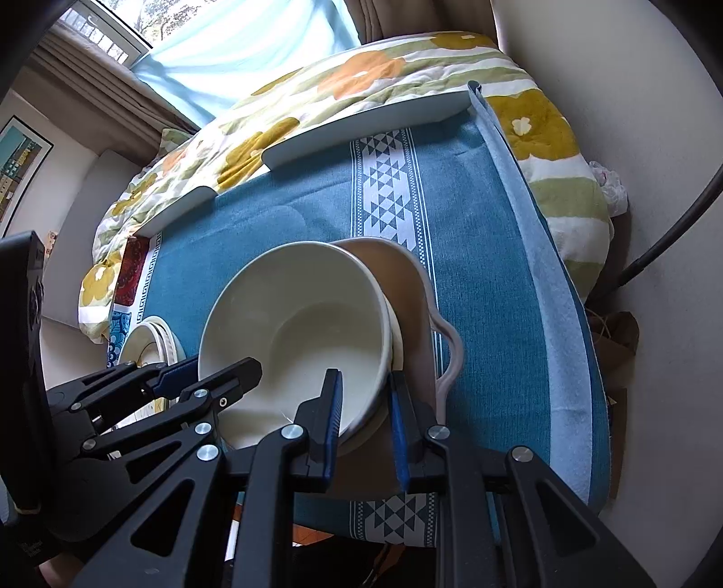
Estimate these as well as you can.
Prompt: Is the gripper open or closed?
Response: Partly open

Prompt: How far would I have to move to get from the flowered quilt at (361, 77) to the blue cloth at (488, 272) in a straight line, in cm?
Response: About 74.0 cm

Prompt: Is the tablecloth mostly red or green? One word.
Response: Blue

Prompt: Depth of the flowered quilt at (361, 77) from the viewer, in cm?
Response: About 57.4 cm

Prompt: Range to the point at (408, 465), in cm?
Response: About 6.6 cm

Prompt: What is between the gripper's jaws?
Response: The rim of a cream-colored bowl is between the jaws.

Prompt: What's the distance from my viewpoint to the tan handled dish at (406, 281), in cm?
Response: About 12.9 cm

